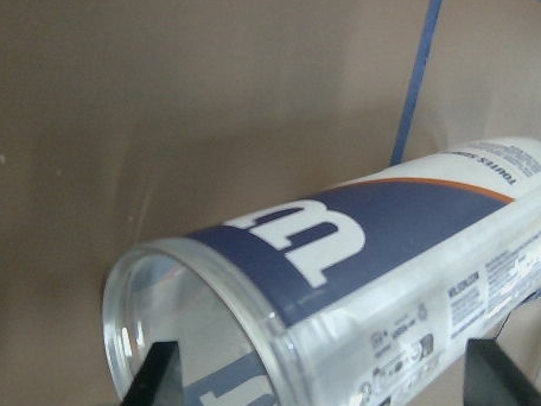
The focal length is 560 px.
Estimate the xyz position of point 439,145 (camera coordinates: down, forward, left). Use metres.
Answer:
(-0.030, 0.285, -0.087)

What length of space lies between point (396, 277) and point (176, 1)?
93 mm

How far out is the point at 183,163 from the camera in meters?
0.17

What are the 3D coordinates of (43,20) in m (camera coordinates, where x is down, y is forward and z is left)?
(-0.041, 0.126, 0.051)

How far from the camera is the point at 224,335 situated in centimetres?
17.8

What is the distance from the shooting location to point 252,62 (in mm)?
175

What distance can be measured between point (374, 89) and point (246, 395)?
0.427 feet

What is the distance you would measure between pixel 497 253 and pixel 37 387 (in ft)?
0.49

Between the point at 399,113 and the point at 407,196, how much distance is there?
81 mm

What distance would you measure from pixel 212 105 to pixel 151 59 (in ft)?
0.08

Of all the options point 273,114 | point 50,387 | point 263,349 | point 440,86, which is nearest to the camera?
point 263,349

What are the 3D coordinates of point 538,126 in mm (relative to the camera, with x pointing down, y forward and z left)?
(-53, 385, -187)

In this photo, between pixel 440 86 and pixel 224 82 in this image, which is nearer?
pixel 224 82

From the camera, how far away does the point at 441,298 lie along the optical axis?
157 millimetres

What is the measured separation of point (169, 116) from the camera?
15.8cm

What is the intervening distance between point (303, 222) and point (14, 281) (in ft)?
0.25

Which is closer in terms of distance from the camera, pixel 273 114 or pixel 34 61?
pixel 34 61

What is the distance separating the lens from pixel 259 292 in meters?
0.12

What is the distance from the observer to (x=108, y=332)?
0.16 metres

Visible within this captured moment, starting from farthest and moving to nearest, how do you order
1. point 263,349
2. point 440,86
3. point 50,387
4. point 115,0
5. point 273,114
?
point 440,86
point 273,114
point 50,387
point 115,0
point 263,349

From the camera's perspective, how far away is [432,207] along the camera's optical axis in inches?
6.91

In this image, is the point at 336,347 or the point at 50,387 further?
the point at 50,387

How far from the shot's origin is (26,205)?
0.448 feet
